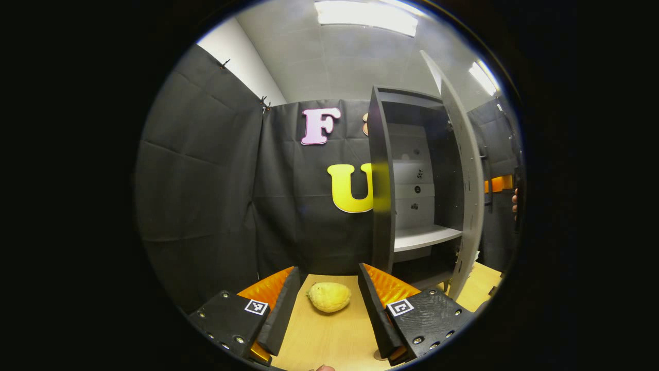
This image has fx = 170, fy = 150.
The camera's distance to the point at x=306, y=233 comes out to 38.2 in.
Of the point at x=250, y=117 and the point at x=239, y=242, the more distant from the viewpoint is the point at x=250, y=117.
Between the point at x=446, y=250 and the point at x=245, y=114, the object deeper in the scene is the point at x=245, y=114.
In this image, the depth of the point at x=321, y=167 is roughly 40.9 in.
